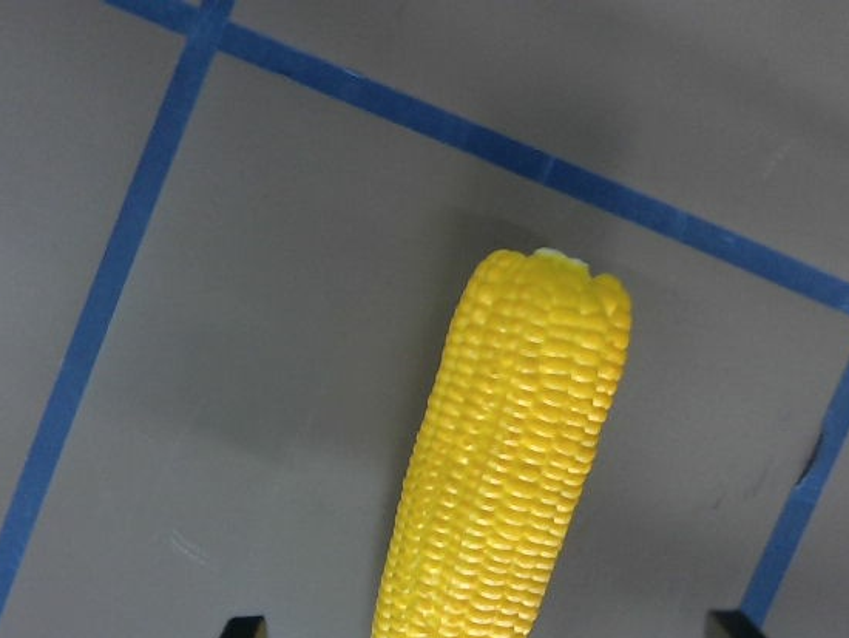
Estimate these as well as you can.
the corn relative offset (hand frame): right by 0.5 inches; up by 1.1 inches; forward by 1.4 inches
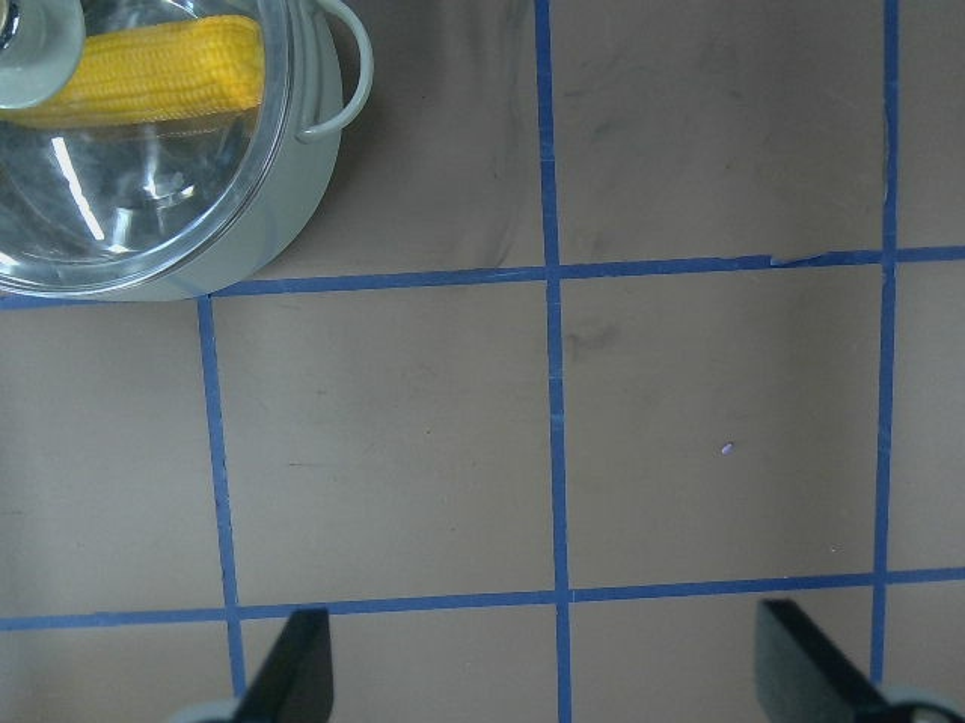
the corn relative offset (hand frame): left by 7.8 inches; up by 7.8 inches; forward by 9.6 inches
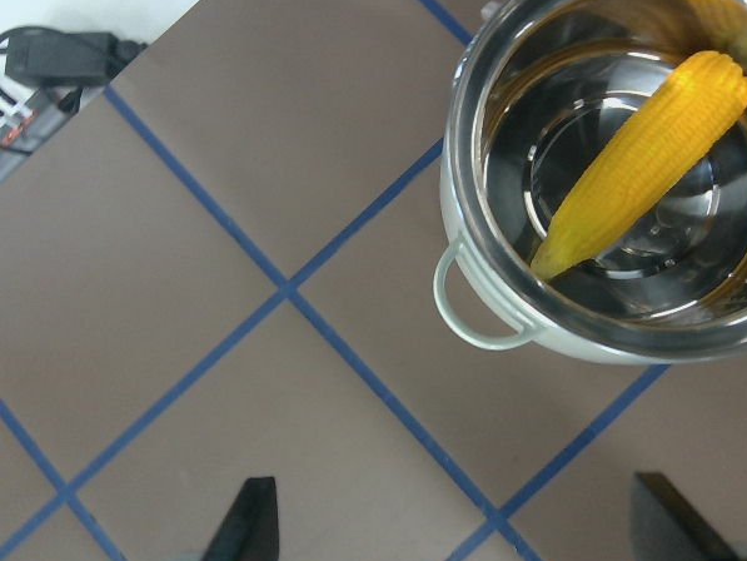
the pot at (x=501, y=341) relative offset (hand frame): right by 1.7 inches; up by 0.2 inches; forward by 6.6 inches
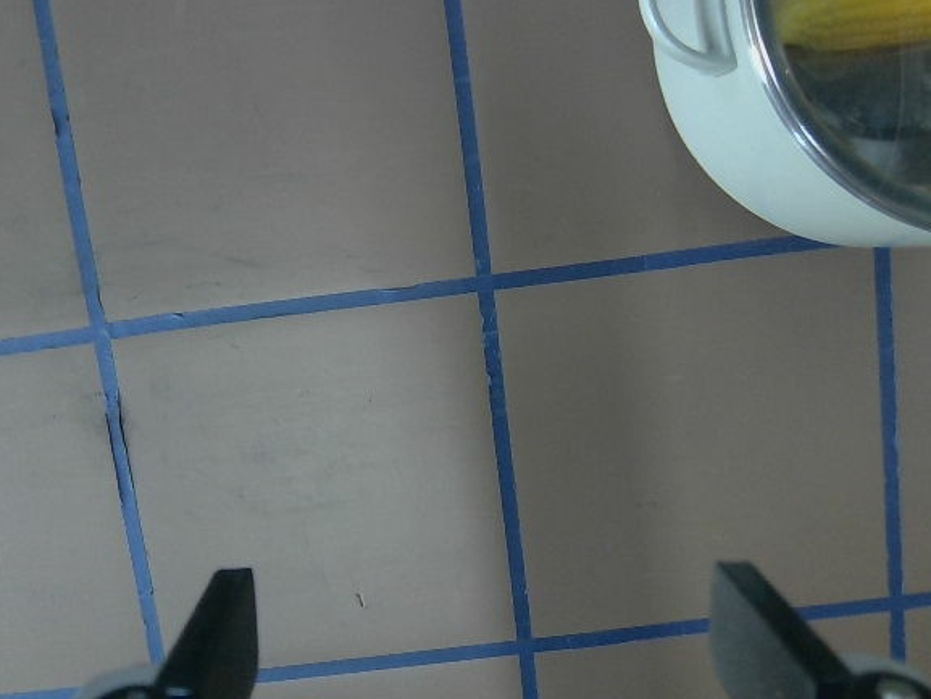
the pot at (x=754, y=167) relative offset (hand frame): right by 5.8 inches; up by 4.2 inches; forward by 8.2 inches
